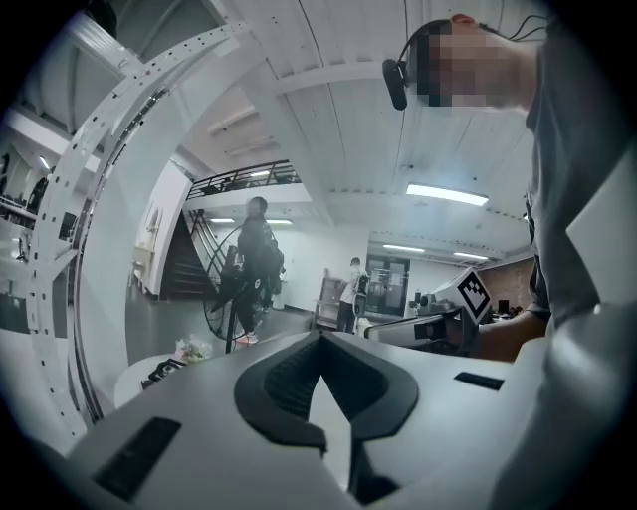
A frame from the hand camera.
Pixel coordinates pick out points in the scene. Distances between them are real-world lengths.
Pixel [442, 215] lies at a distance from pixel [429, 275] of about 9 ft.
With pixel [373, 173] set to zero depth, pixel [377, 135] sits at -2 ft.
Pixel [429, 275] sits 15 ft from the camera.
